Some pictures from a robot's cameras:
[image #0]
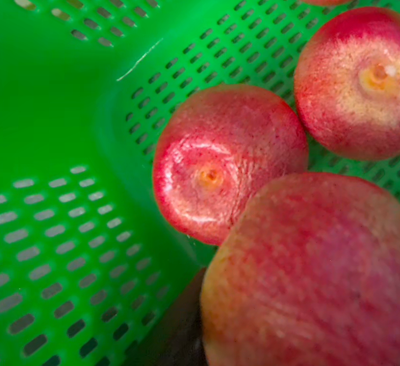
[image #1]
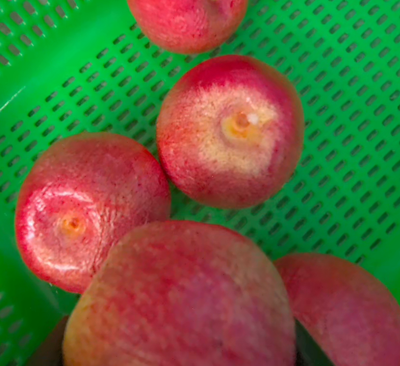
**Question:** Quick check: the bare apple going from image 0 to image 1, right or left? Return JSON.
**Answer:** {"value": "left"}

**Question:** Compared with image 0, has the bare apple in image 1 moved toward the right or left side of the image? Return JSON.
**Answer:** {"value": "left"}

